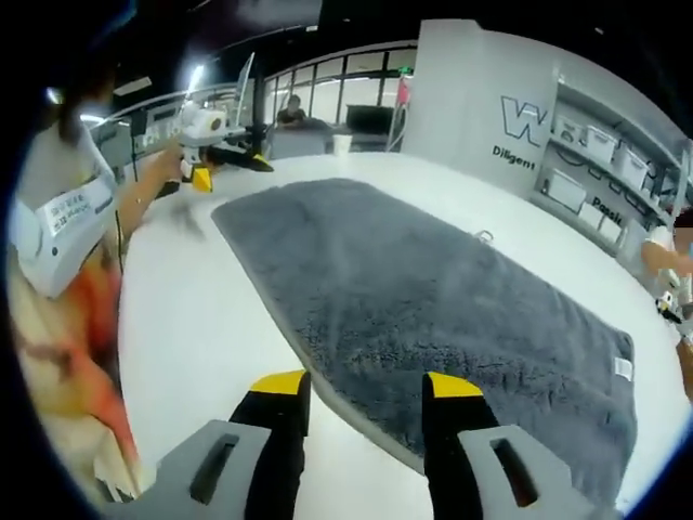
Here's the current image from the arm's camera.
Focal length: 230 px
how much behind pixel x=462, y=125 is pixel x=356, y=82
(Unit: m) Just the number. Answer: 1.2
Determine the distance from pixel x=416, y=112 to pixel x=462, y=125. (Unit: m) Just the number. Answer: 0.6
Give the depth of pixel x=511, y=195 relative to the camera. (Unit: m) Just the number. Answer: 0.8
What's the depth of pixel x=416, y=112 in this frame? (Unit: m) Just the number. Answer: 2.3
